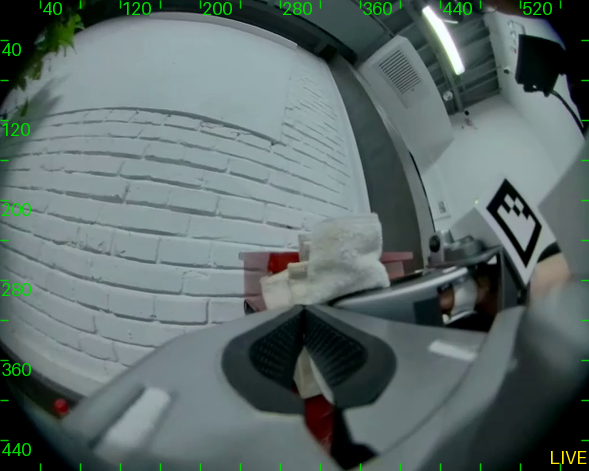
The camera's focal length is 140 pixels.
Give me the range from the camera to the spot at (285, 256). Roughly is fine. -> 13 cm.
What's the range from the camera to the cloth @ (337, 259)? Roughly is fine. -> 10 cm.
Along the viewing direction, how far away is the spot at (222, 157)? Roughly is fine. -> 36 cm.
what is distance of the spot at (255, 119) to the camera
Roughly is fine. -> 43 cm.
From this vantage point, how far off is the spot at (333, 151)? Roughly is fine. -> 63 cm.
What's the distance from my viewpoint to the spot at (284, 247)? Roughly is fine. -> 41 cm.
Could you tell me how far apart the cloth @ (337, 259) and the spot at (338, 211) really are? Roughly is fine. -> 50 cm.
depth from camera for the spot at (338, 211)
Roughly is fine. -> 55 cm.
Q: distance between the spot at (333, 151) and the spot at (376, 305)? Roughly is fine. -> 73 cm.
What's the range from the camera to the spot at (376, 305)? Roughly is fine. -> 8 cm.
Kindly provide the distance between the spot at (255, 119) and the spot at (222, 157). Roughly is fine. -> 22 cm.
